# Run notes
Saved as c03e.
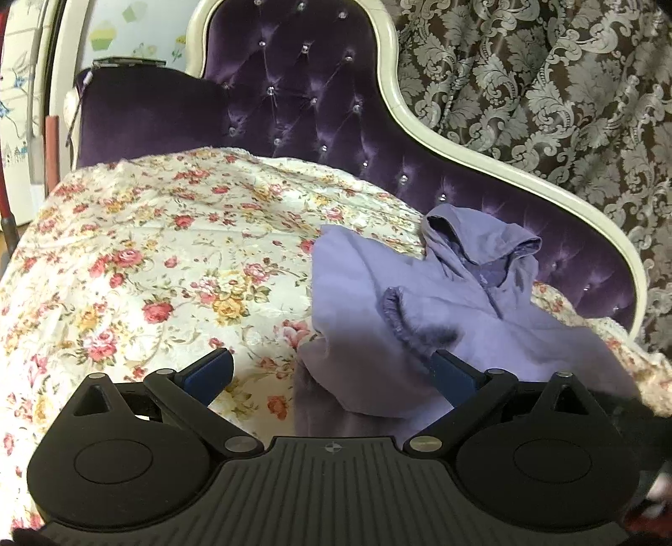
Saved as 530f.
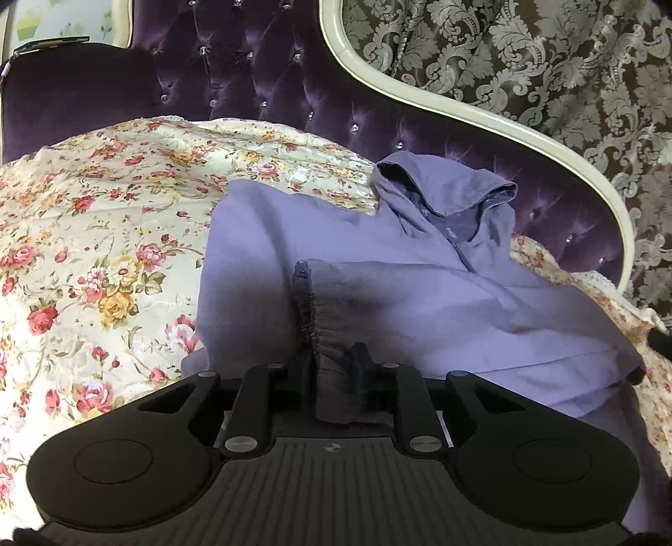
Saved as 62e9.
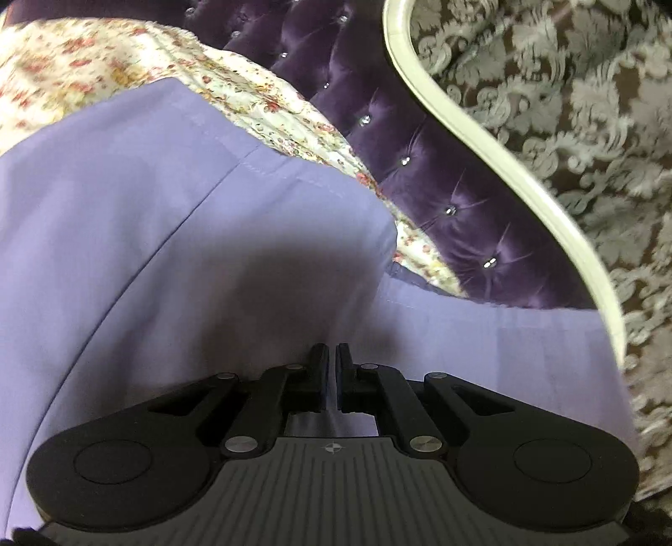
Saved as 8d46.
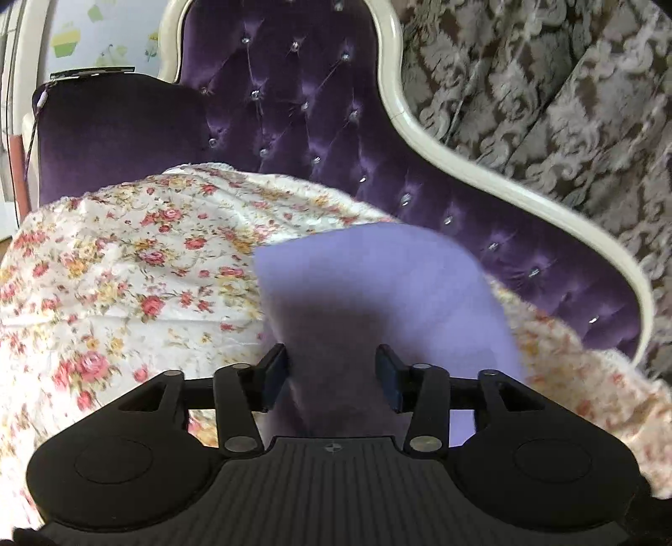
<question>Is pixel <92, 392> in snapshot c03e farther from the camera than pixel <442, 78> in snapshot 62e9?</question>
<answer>no</answer>
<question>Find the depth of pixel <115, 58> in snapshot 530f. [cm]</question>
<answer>35.3</answer>
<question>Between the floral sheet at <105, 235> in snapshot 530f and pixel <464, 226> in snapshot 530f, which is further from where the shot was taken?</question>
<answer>pixel <464, 226> in snapshot 530f</answer>
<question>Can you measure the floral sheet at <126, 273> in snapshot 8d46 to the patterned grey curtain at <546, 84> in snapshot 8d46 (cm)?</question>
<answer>67.2</answer>
